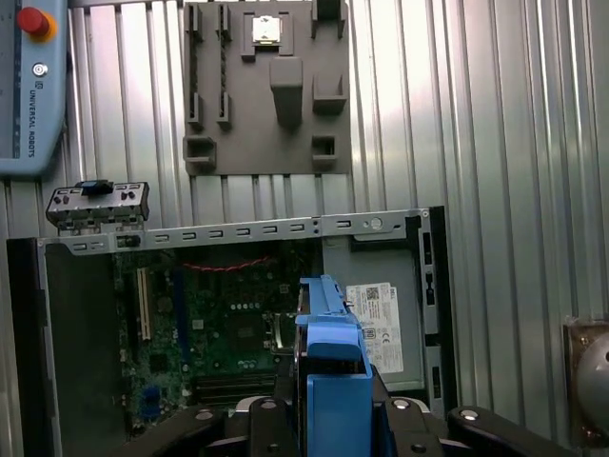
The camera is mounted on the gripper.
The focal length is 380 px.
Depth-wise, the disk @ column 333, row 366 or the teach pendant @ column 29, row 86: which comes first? disk
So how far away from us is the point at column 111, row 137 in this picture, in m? 0.48
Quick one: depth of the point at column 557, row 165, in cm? 48
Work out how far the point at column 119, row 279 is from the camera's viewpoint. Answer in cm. 46
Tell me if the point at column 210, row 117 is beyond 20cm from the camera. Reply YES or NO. YES
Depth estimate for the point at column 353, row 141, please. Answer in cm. 48
